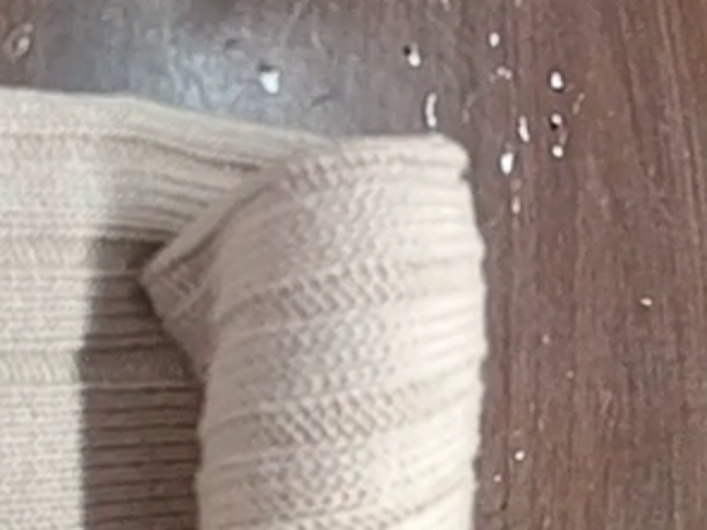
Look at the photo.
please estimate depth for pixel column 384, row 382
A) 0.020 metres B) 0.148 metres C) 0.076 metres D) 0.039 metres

C

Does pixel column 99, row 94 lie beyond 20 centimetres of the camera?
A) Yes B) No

B

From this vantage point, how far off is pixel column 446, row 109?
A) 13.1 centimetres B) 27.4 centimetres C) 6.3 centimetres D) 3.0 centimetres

A

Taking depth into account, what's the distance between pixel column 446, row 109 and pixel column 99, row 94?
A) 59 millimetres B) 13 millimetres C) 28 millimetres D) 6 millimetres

A

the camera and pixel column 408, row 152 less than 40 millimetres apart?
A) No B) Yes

A

